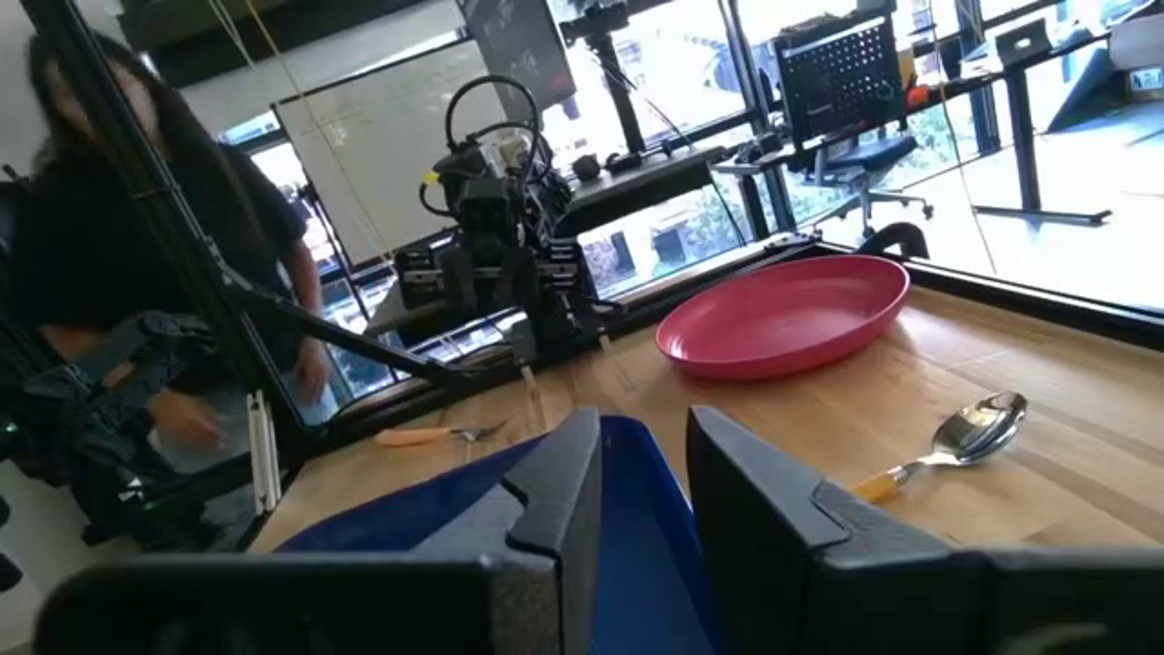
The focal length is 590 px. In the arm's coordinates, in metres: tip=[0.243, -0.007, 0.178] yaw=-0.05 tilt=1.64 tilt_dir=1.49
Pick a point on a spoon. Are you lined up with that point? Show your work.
Spoon: at (979, 428)
Where the gripper would land if it went straight down: below the image
Offset right in the image ≈ 0.175 m
Offset up in the image ≈ 0.222 m
Image right, in the arm's axes = (cos(yaw), sin(yaw)) = (cos(-0.05), sin(-0.05)) = (0.999, -0.050)
Image up, in the arm's axes = (-sin(yaw), cos(yaw)) = (0.050, 0.999)
Move = offset right × image right + offset up × image up = 0.175 × (0.999, -0.050) + 0.222 × (0.050, 0.999) = (0.186, 0.213) m
Goal = tip + move = (0.243, -0.007) + (0.186, 0.213) = (0.429, 0.206) m
Distance to move = √(0.186² + 0.213²) = 0.283 m
Lined up (within 0.02 m)? 0.283 ≥ 0.02, so no
